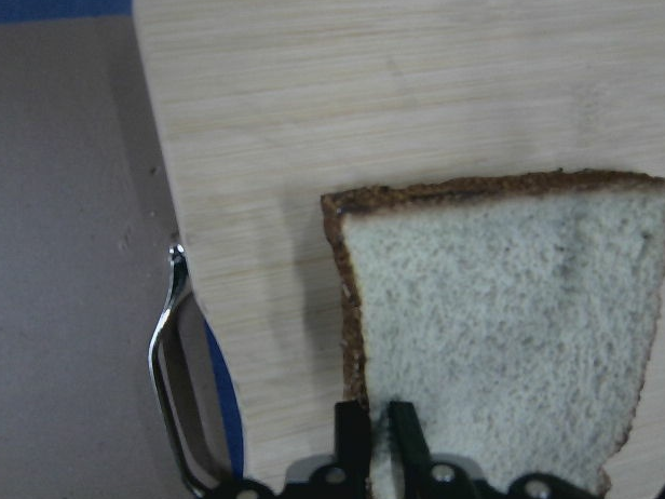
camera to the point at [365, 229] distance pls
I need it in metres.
0.128 m, roughly.
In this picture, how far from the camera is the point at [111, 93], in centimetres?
I'd say 13.4 cm.
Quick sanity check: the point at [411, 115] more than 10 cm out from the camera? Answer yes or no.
yes
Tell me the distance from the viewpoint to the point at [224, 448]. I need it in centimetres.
Somewhere near 17.4 cm.
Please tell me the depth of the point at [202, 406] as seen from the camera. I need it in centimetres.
Its depth is about 16.7 cm.
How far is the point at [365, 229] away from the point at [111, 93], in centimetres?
Straight line: 7.6 cm.
